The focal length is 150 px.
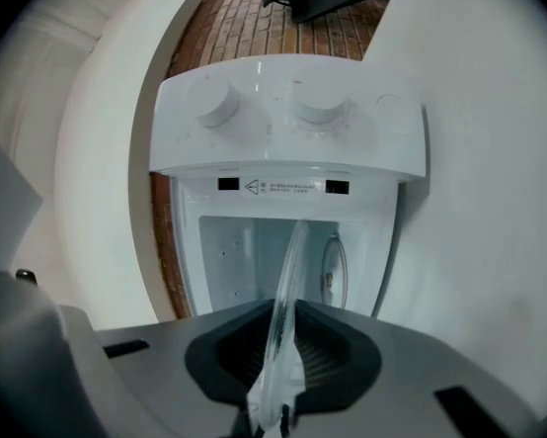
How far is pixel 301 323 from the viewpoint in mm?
85

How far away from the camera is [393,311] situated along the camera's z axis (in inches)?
5.15

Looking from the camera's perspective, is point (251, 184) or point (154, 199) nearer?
point (251, 184)

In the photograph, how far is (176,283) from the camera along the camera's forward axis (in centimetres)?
58.3

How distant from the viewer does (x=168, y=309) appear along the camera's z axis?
54.7 cm

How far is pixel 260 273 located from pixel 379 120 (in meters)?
0.42

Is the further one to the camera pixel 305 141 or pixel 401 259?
pixel 401 259

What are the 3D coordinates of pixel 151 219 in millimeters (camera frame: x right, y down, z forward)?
(-483, -5, 509)

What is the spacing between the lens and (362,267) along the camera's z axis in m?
0.16

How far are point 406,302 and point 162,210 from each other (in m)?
0.74

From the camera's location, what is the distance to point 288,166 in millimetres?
120

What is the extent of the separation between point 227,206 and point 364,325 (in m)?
0.14

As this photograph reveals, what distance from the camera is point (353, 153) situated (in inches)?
4.03

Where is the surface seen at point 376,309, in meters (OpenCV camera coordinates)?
(0.148, 0.131, 0.166)

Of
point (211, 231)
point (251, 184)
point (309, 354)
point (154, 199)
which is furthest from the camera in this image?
point (154, 199)

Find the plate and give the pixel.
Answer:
(287, 292)

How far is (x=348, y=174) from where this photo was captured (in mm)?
120
